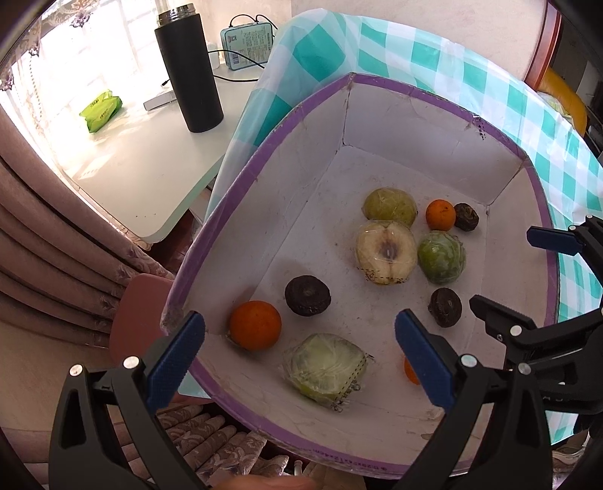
The photo places pixel (382, 105) at a depth of 232 millimeters.
Of pixel (297, 290) and pixel (328, 257), the shallower in depth is pixel (297, 290).
The distance of pixel (428, 416) from pixel (328, 257) is about 206 millimeters.
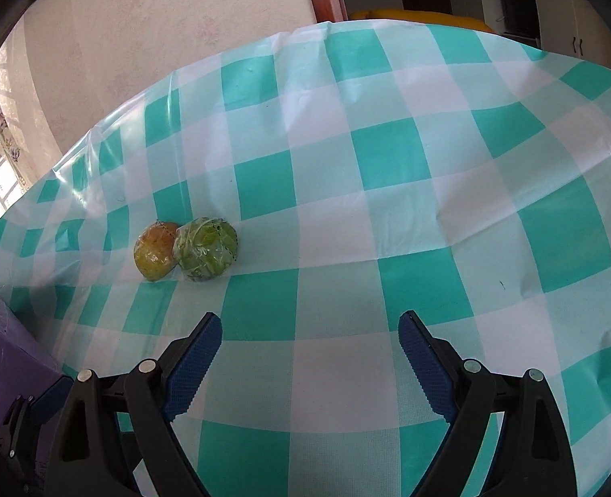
The photo places pixel (373, 343) at a depth of 133 millimeters.
Of pixel (225, 122) and pixel (371, 368), the shallower in depth is pixel (371, 368).
The distance of pixel (373, 343) from pixel (255, 217) is about 148 millimeters.
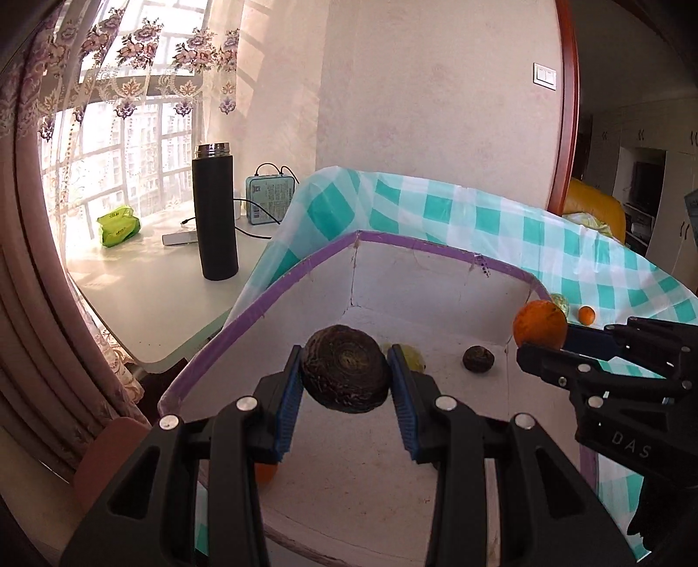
The photo places pixel (286, 80) at a depth of 674 millimeters.
Of pixel (296, 372) and pixel (278, 153), the shallower in depth is pixel (296, 372).
The distance of pixel (172, 276) from pixel (278, 153) is about 598 millimeters.
